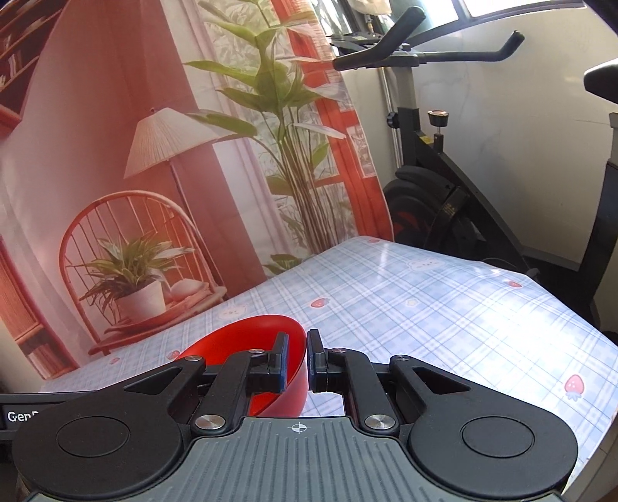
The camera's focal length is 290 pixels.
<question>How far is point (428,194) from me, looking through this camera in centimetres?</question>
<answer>74.1</answer>
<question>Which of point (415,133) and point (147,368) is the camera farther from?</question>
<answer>point (415,133)</answer>
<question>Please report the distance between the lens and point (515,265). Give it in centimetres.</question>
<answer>53.9</answer>
